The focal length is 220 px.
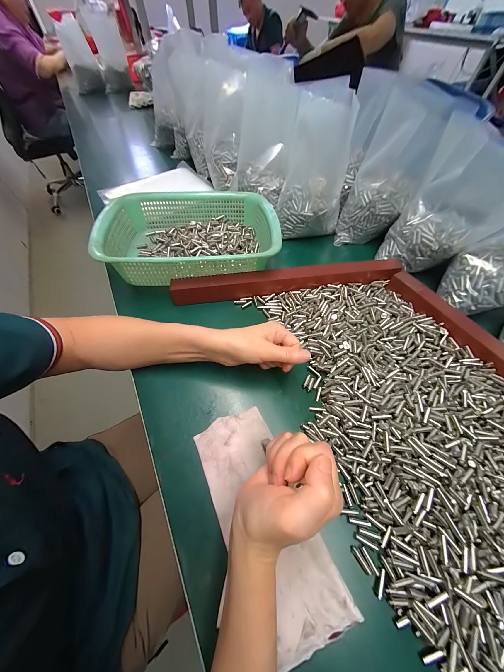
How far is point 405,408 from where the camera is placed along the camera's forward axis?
0.264 m

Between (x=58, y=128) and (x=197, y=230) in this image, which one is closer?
(x=197, y=230)

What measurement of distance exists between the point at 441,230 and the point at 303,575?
49.8 centimetres

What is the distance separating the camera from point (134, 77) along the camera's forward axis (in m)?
1.066

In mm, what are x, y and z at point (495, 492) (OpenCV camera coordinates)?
(244, 157, 224)

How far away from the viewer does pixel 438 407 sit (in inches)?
10.60

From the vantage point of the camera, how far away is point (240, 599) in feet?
0.477

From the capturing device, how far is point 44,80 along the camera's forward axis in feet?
4.396

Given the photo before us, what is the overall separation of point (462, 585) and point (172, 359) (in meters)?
0.358

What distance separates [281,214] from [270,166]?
0.136 m

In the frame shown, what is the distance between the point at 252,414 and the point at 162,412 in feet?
0.372

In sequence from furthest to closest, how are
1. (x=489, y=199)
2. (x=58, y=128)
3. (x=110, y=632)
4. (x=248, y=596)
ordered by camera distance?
(x=58, y=128)
(x=489, y=199)
(x=110, y=632)
(x=248, y=596)

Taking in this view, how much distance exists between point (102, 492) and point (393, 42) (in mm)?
1676

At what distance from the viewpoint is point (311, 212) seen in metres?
0.428

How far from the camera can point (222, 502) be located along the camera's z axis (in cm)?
23.0

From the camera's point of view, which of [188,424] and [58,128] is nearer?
[188,424]

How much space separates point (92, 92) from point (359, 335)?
1.748 m

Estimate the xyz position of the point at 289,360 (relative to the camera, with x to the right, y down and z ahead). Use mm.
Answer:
(43, 29, 261)

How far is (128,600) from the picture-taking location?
0.926 feet

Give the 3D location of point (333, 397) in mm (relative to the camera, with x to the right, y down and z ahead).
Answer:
(102, 78, 280)

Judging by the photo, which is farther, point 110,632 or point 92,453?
point 92,453

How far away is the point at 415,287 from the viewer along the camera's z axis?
36.4 cm

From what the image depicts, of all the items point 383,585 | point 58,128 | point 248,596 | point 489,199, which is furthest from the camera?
point 58,128
